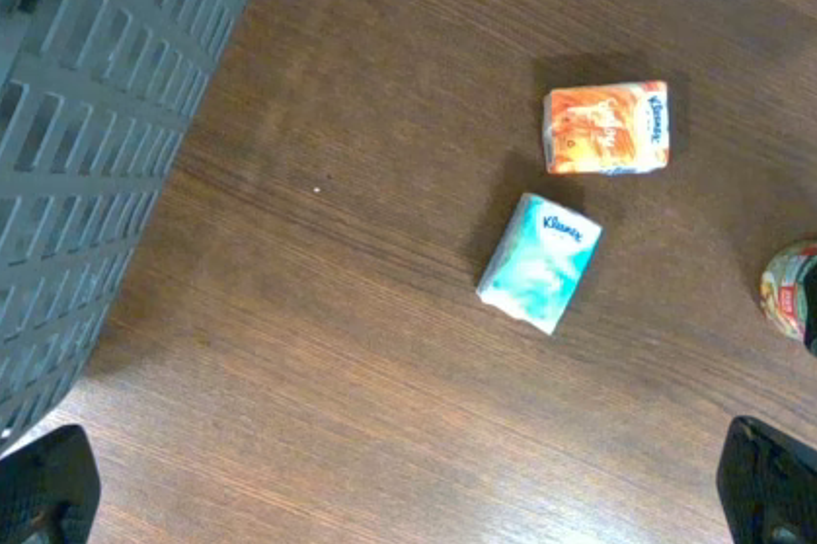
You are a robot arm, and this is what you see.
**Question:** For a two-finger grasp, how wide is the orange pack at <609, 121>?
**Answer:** approx. 5.4 cm

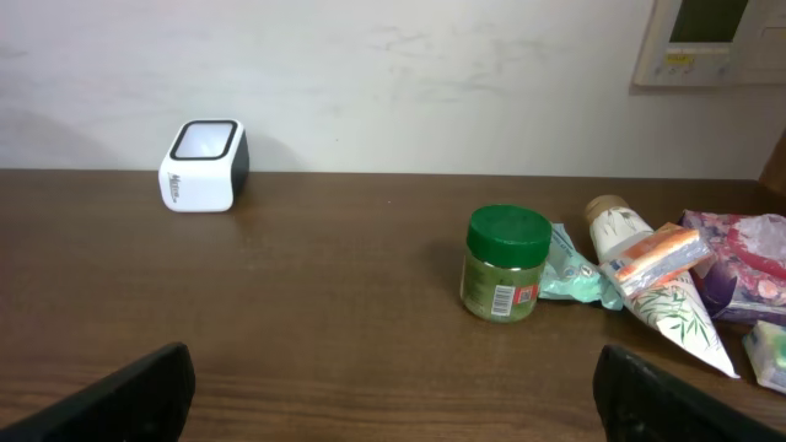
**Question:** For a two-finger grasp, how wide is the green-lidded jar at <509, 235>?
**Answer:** approx. 6.1 cm

